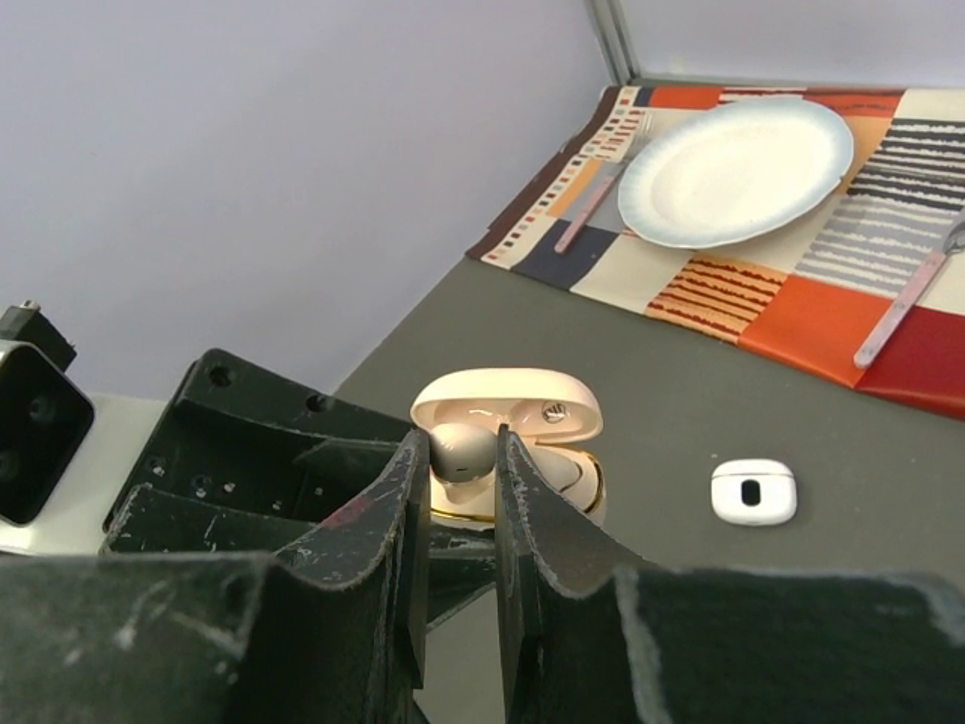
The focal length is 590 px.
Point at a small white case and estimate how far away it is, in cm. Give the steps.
Pixel: (751, 490)
Edges: (754, 459), (754, 525)
Span in the image = 525 - 459 = 66 px
Real span ~ 4.5 cm
Distance = focal length * real span / span in the image = 590 * 4.5 / 66 = 40.2 cm
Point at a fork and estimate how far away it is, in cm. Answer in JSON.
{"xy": [594, 202], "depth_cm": 67.4}
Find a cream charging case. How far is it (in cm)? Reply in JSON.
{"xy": [545, 406], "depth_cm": 15.8}
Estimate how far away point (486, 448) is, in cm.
14.6
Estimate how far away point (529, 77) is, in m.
0.748
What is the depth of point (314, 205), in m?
0.644
